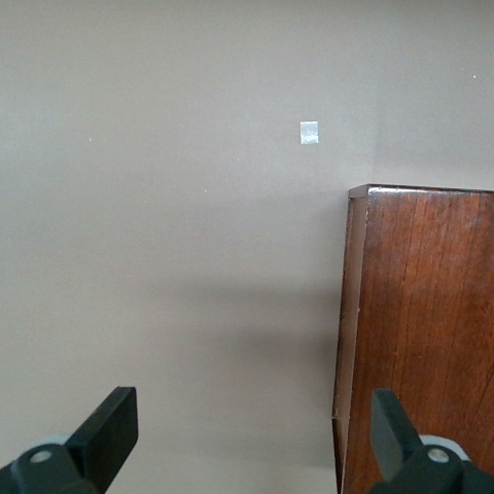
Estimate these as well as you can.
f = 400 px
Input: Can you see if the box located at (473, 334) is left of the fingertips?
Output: No.
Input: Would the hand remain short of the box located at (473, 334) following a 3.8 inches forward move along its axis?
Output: Yes.
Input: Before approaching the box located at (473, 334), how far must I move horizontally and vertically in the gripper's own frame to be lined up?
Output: 7.2 inches to the right; 1.2 inches down.
